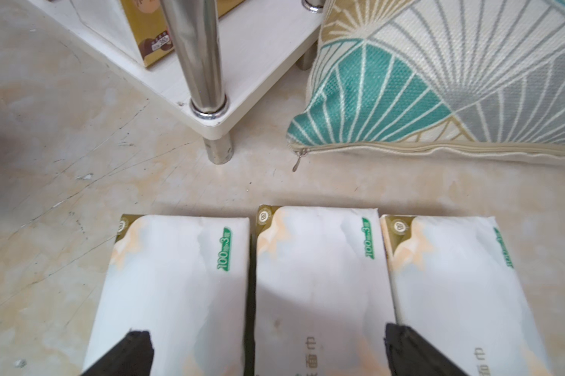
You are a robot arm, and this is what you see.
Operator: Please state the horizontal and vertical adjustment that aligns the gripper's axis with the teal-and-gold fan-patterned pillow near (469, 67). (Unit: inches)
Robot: right 4.4 inches, then up 3.5 inches
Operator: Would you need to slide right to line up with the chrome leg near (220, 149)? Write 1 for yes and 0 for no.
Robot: 0
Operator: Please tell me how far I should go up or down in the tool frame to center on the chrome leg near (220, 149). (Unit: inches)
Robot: up 1.0 inches
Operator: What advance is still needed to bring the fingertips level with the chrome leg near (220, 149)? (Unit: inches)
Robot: 6.6 inches
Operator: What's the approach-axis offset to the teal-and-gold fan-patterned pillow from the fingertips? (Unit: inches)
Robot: 3.9 inches
